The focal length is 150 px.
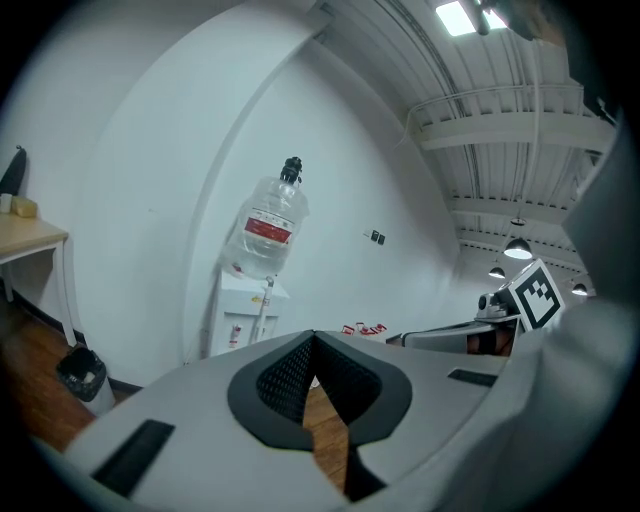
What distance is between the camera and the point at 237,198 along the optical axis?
70.1 cm

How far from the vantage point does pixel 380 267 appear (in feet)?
4.894

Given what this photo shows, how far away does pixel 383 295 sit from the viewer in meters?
1.641

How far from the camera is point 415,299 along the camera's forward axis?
2298mm

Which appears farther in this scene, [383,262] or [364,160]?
[383,262]

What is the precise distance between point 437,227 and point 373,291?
199.0 cm

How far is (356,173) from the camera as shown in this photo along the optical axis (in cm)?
108.7

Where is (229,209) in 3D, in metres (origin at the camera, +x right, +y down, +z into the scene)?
(-0.454, -0.229, 0.691)

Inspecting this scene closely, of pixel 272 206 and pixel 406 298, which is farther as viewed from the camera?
pixel 406 298

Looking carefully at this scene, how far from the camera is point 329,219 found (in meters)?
1.035

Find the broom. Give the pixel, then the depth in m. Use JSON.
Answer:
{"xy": [265, 307], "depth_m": 0.591}

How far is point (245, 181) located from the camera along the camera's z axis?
2.301 ft

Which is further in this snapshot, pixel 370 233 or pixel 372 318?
pixel 372 318

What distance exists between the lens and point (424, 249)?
2.099 metres

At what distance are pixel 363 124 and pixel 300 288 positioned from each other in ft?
4.712

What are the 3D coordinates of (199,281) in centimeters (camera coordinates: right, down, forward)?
(-62.7, 14.6, 67.1)

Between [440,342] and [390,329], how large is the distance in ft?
7.717

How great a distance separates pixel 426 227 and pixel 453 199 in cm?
155.7
